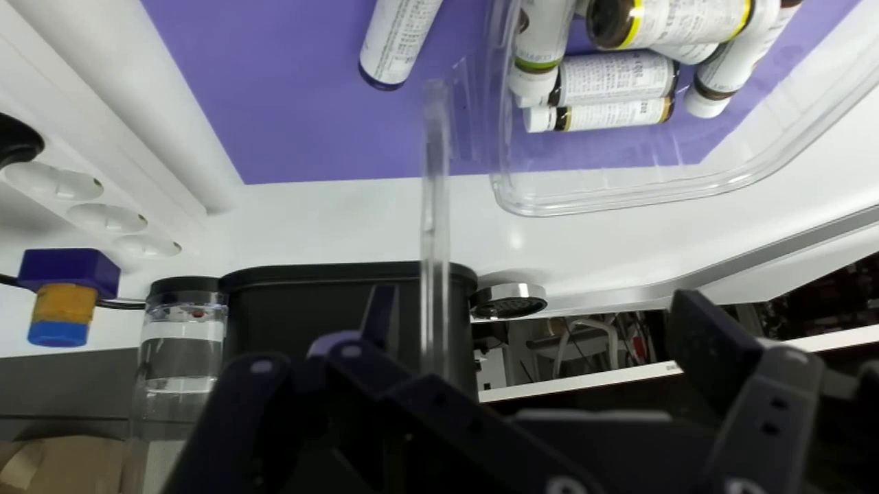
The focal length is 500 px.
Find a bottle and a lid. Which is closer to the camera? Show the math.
Bottle: at (401, 21), depth ≈ 20.4 cm
Lid: at (529, 84), depth ≈ 22.9 cm
Compare the depths: 20.4 < 22.9
Answer: bottle
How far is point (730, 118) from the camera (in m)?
0.323
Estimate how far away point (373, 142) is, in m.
0.313
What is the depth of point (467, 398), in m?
0.093
